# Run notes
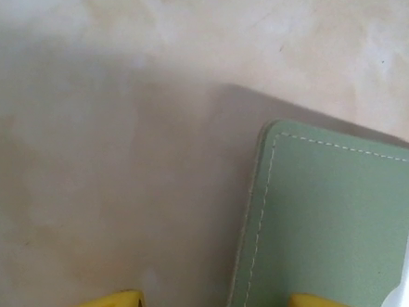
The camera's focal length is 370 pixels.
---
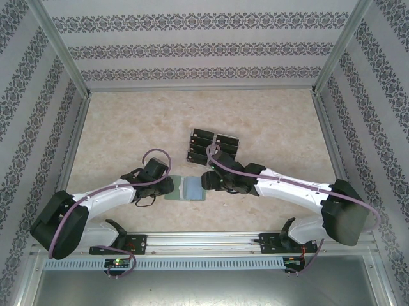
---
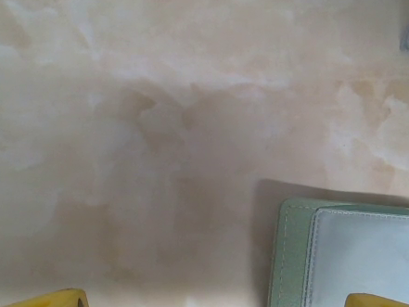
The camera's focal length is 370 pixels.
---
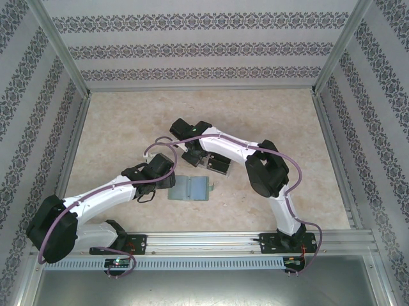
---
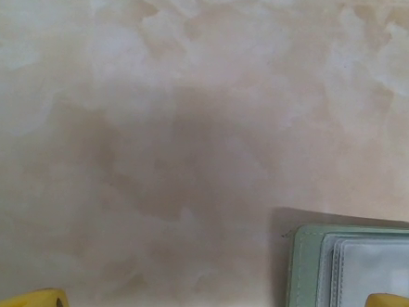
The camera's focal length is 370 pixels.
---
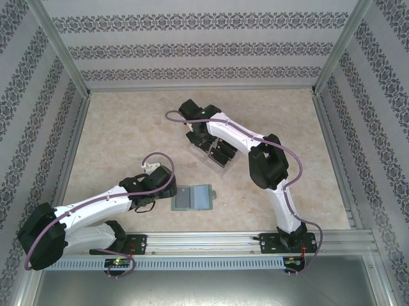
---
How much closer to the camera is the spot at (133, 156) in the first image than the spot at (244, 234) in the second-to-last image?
0.054m.
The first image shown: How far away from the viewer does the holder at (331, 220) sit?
0.096m.
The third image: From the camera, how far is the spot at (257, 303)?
0.145m.
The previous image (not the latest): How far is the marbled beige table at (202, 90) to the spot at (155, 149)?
0.031m.
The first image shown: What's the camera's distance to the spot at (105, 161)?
0.089m.
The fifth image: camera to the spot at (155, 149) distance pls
0.145m.
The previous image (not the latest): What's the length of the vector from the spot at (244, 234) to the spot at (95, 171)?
0.063m.
